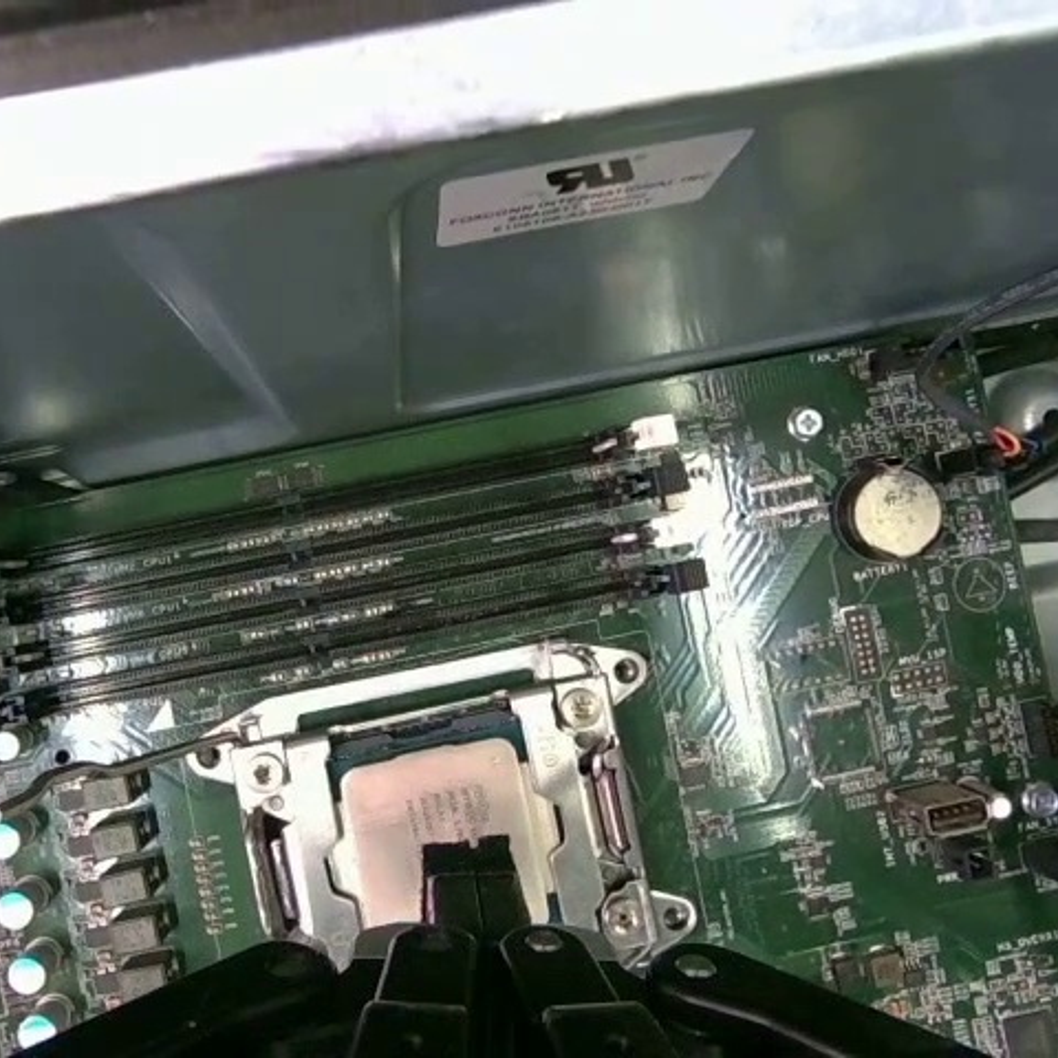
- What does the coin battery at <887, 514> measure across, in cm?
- 2.4 centimetres, roughly.
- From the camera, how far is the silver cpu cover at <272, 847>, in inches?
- 7.4 inches.
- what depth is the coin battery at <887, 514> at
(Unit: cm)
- I'd say 19.3 centimetres.
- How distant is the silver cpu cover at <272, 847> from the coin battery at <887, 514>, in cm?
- Straight line: 15.4 centimetres.
